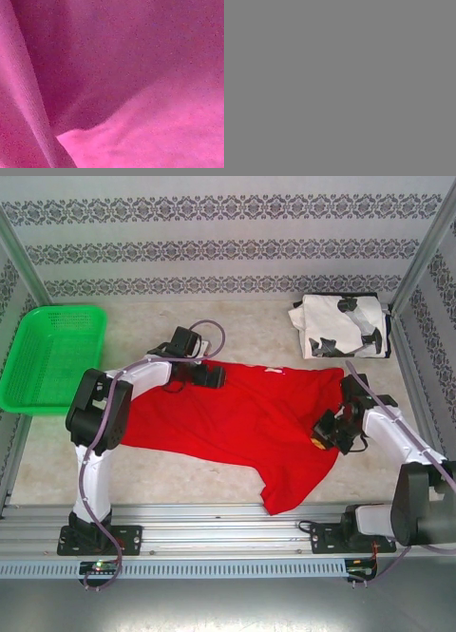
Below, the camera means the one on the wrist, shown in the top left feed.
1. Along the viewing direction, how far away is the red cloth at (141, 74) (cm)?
11.8 cm
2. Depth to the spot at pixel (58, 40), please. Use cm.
12.1 cm
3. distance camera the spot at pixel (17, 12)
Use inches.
4.7 in
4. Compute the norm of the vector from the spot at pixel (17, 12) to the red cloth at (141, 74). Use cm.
5.8 cm
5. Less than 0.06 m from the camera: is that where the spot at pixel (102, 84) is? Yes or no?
no
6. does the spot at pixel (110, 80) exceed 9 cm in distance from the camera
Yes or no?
yes
